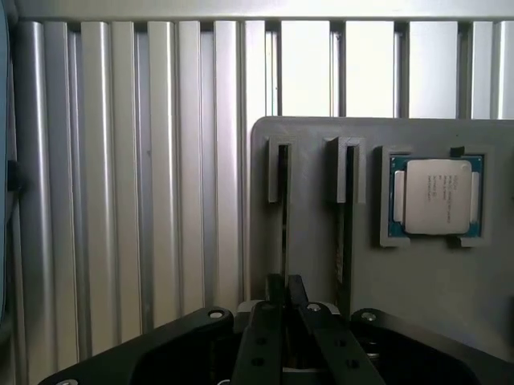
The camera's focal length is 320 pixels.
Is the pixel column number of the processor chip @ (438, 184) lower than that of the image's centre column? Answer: no
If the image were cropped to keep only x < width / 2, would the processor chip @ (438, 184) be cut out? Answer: yes
